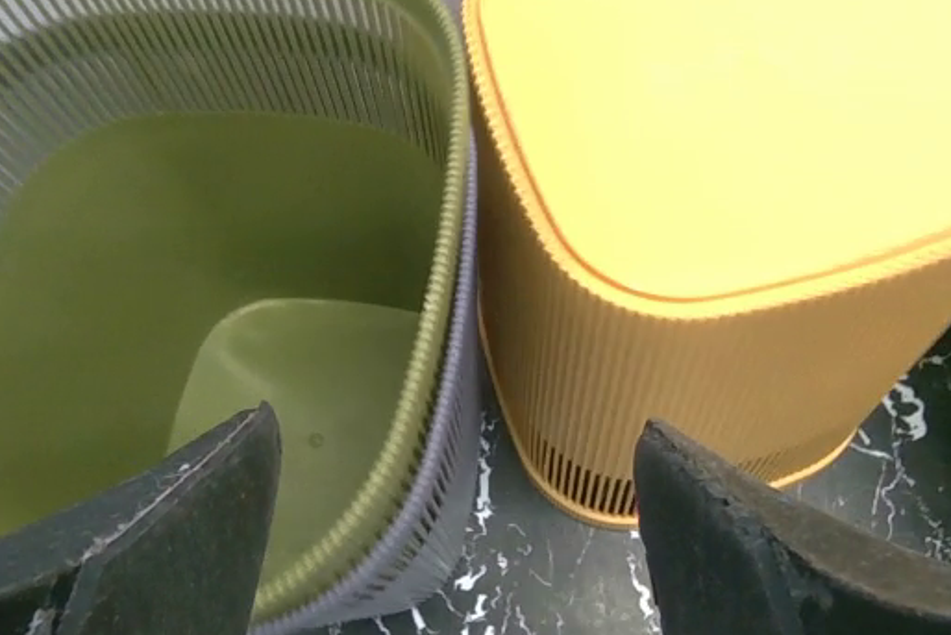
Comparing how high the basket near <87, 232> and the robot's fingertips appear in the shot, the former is higher.
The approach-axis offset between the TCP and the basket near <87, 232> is 216 mm.
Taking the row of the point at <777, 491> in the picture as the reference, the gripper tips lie above it.
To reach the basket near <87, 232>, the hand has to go left.
